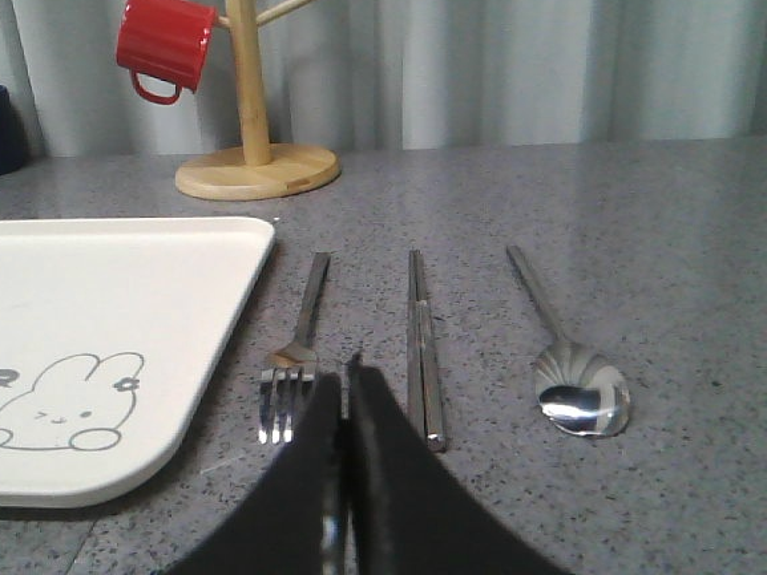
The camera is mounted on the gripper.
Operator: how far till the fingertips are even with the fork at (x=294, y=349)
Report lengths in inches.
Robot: 6.3 in.
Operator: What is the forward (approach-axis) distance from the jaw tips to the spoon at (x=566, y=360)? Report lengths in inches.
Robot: 6.4 in.
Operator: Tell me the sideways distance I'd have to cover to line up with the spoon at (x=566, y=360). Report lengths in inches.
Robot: Right 3.9 in.
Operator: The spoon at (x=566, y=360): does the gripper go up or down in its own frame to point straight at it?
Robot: Down.
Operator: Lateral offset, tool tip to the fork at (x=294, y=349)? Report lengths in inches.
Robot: Left 0.9 in.
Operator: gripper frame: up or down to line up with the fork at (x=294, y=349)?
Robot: Down.
